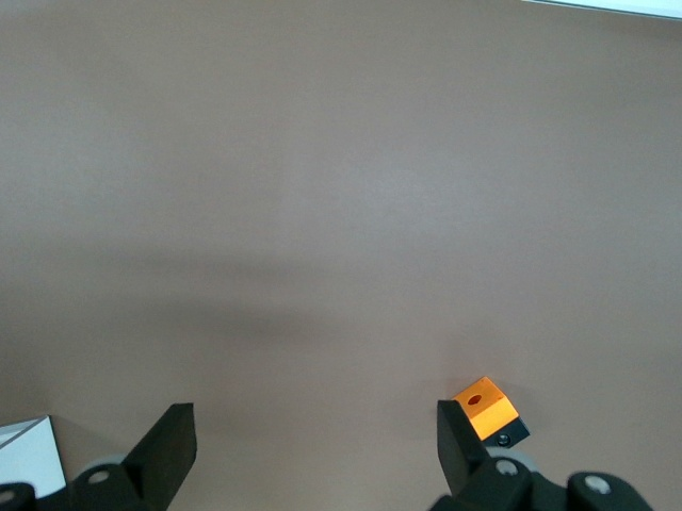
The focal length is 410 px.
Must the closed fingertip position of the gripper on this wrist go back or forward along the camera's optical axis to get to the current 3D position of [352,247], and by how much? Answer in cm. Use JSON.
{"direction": "forward", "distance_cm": 42.6}

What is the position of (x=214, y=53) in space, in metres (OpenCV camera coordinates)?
(-0.176, -0.279, 0.561)

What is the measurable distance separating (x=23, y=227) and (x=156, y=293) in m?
0.207

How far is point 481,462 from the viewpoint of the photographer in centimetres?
11.2

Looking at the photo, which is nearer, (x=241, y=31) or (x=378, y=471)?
(x=241, y=31)

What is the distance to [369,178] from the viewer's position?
22.87 inches

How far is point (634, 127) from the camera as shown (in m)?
0.580

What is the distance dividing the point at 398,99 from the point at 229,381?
0.471 meters

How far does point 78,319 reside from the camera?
23.35 inches

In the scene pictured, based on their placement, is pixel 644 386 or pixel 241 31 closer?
pixel 241 31

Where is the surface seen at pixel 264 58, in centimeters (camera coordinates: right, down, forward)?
(-10.8, -27.3, 56.2)

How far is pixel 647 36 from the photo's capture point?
22.40 inches

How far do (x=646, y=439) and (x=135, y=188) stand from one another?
33.15 inches

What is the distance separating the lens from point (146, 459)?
11.3 cm

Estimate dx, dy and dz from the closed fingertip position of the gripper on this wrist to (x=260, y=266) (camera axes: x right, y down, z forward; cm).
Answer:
(-10.8, -4.6, 42.6)

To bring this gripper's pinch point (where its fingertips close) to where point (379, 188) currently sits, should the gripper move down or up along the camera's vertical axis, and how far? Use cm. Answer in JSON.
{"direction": "up", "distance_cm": 15.6}

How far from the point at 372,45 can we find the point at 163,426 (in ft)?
1.843

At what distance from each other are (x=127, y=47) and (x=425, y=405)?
0.660m

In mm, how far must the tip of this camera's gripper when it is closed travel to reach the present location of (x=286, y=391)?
470

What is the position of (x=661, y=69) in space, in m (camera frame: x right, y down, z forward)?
(0.445, -0.263, 0.573)

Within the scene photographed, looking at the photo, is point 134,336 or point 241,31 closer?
point 241,31

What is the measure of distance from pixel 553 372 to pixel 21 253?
0.793 m

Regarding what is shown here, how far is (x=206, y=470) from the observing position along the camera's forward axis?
0.617 m

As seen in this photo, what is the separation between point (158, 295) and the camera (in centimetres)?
59.2

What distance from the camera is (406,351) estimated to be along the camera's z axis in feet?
1.985
